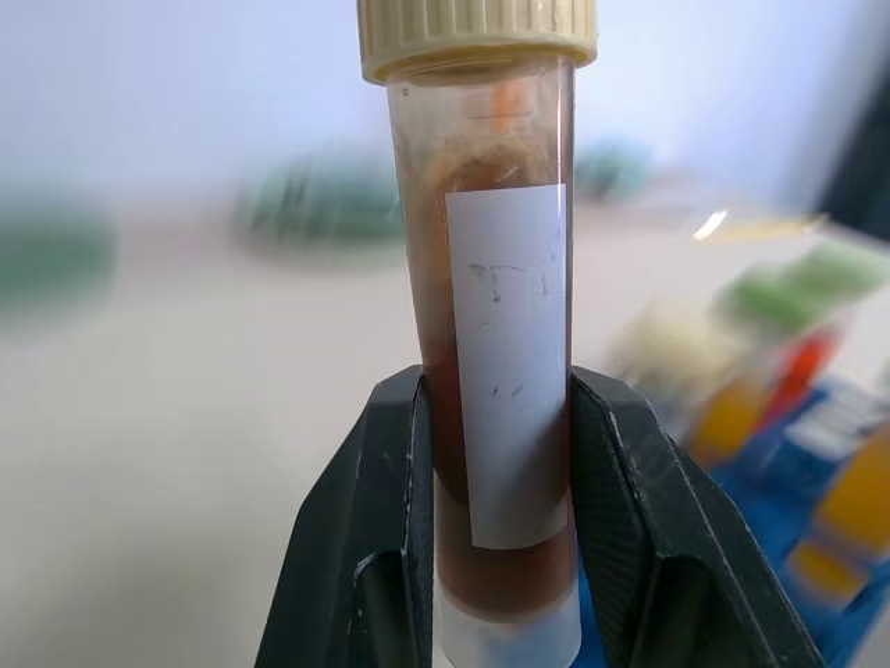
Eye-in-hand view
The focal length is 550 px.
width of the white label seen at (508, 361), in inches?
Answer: roughly 0.6 in
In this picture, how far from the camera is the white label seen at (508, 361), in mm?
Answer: Roughly 78 mm from the viewpoint.
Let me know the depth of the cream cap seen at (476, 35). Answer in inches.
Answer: Estimated at 2.5 in.
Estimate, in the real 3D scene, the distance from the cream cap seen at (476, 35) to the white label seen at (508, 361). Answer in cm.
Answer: Roughly 4.2 cm.
